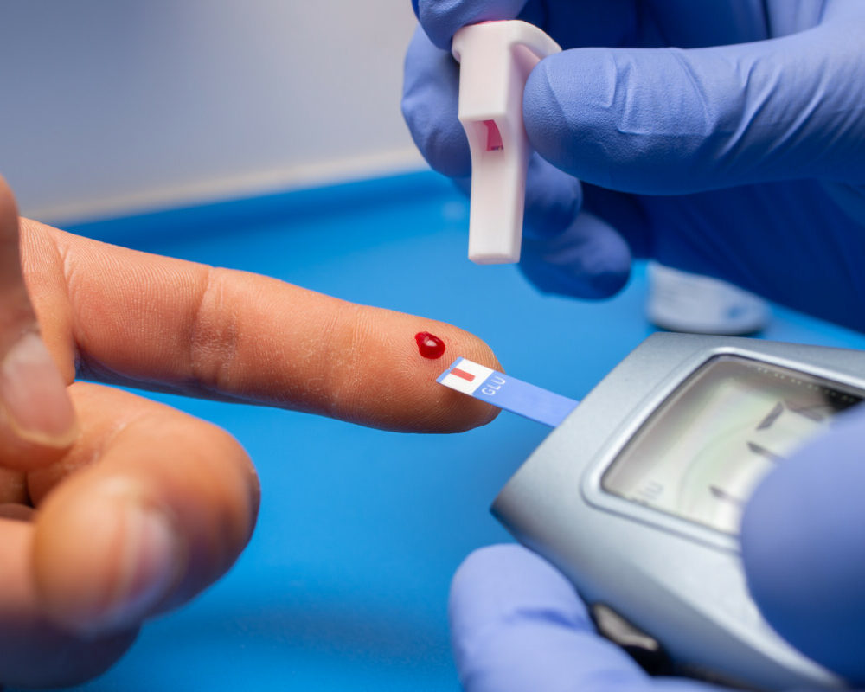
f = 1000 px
* **more distant of the meter button at x=631, y=639 / the test strip at x=507, y=393:** the test strip
* **longest side of the white lancet device at x=497, y=129:** 37 mm
